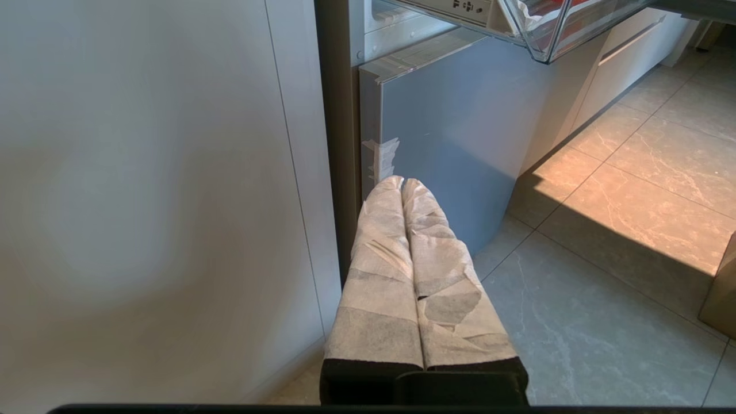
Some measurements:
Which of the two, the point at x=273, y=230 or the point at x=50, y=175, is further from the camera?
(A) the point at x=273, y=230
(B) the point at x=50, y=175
(A)
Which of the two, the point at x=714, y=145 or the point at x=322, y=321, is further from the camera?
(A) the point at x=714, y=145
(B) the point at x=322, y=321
(A)
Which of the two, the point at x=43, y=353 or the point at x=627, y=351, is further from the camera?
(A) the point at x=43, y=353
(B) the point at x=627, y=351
(B)
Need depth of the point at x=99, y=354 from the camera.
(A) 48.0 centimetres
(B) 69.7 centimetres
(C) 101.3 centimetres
(A)
